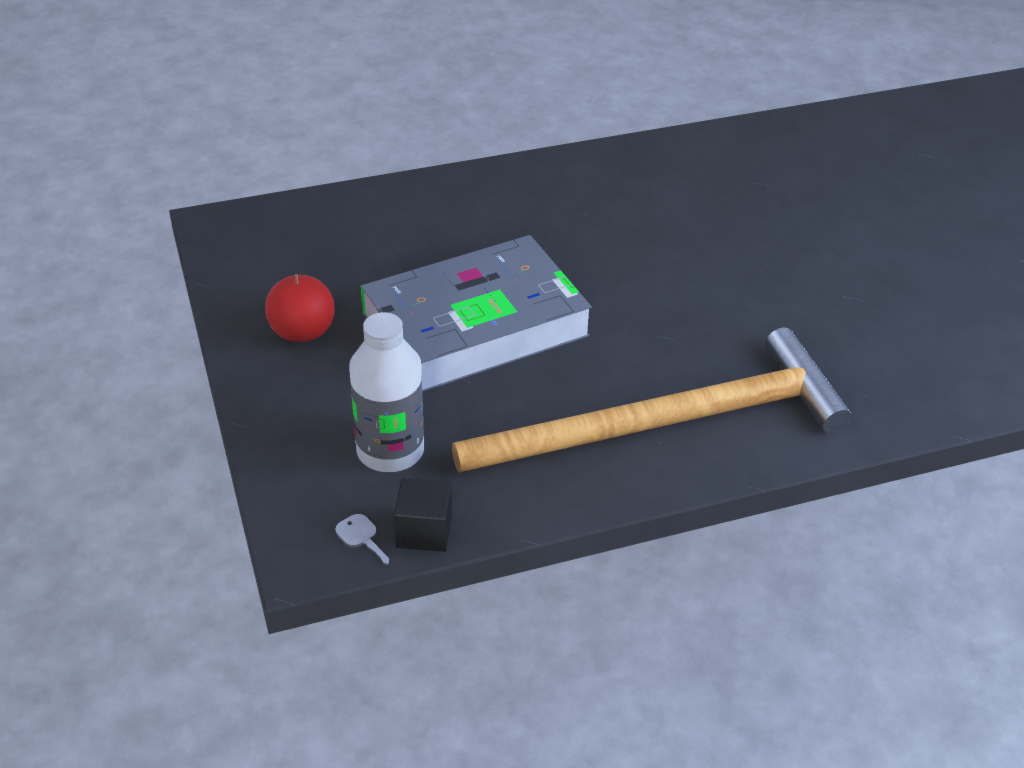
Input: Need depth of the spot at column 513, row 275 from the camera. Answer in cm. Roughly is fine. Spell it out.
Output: one hundred twenty-four centimetres
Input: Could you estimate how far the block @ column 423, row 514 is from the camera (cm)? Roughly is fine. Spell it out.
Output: one hundred two centimetres
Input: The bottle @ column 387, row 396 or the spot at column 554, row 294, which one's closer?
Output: the bottle @ column 387, row 396
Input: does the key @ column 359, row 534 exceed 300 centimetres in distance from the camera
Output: no
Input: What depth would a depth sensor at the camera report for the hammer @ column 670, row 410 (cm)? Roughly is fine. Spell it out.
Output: one hundred thirteen centimetres
